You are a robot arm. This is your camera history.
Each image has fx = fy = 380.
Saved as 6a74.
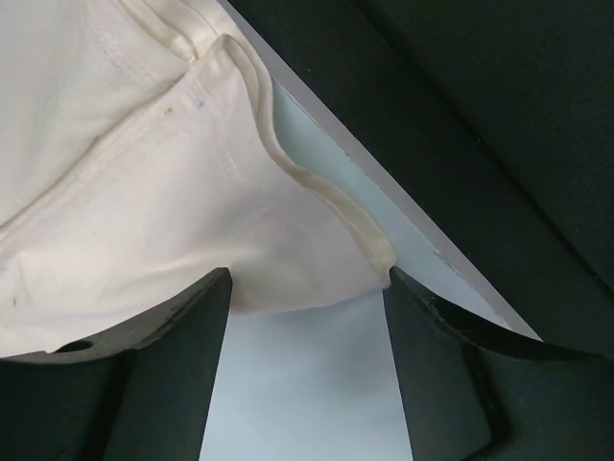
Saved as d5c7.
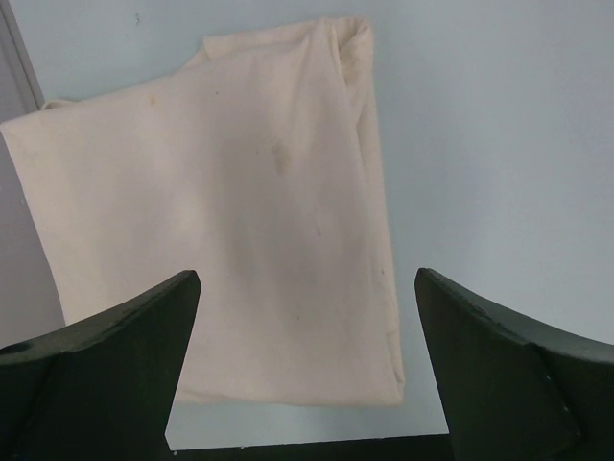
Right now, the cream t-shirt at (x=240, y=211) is 10.6 cm from the gripper tips.
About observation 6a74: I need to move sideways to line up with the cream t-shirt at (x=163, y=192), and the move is 5.6 cm left.
